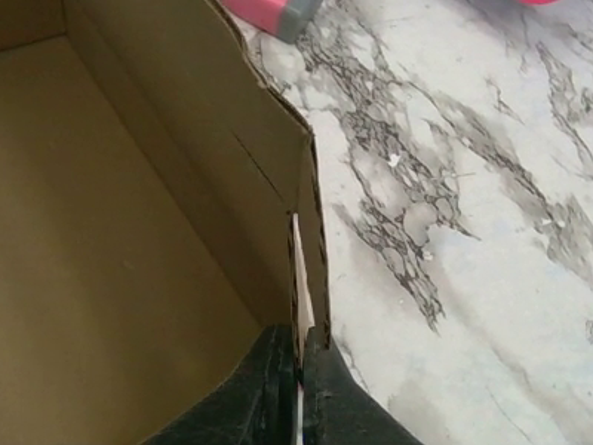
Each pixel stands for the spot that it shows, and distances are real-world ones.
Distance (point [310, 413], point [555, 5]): 0.416 metres
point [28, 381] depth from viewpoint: 0.232 metres
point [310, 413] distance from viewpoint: 0.091 metres
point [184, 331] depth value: 0.253 metres
